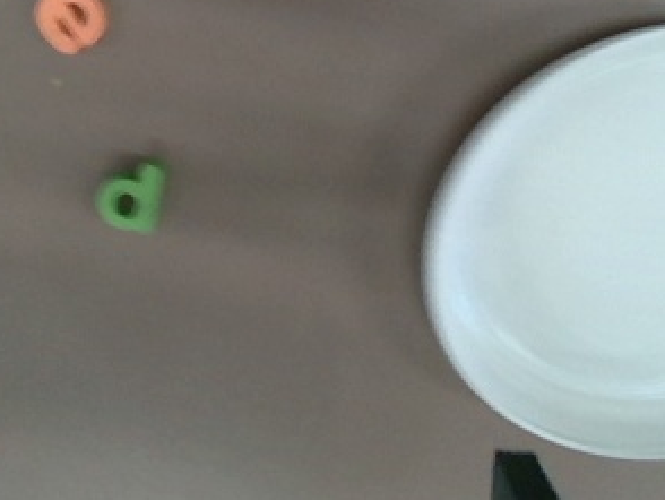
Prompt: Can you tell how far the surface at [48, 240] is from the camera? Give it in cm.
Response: 38.4 cm

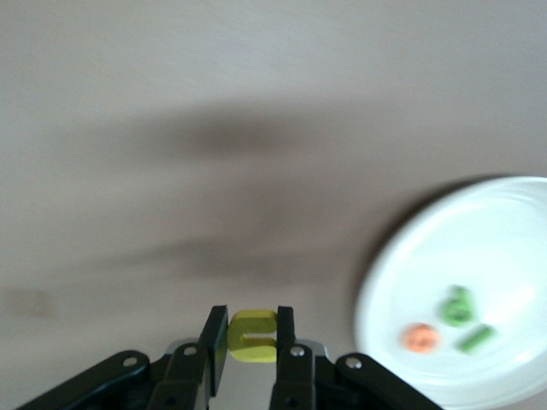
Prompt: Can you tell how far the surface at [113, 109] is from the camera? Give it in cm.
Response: 20.1 cm

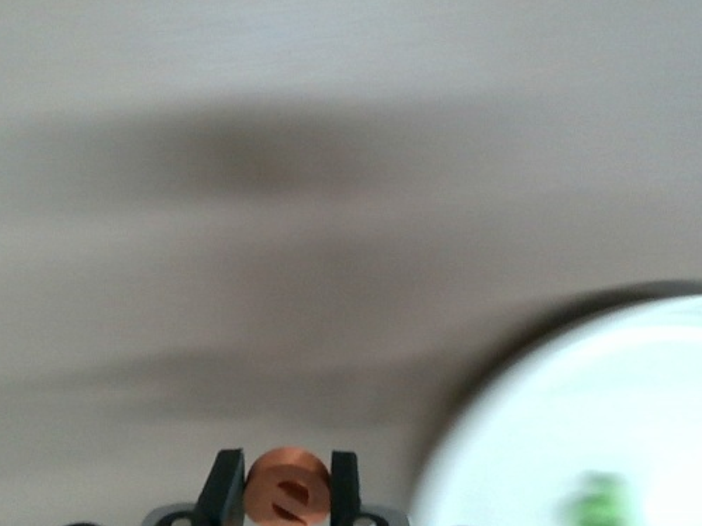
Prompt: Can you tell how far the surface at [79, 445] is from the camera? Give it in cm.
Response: 21.4 cm

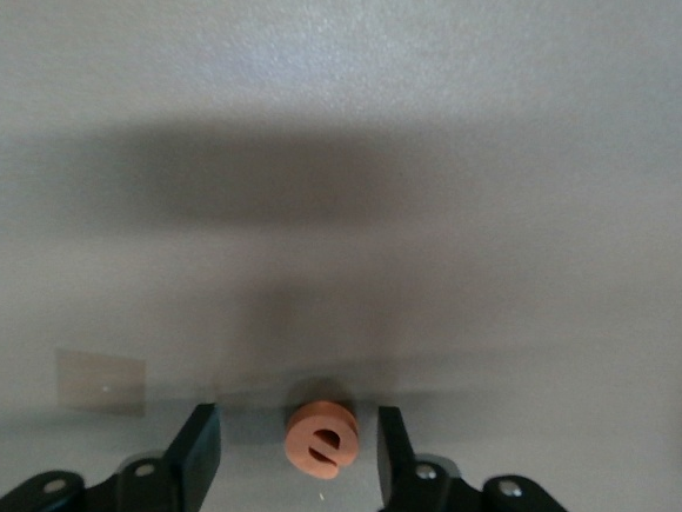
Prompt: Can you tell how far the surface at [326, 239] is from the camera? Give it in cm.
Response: 13.9 cm

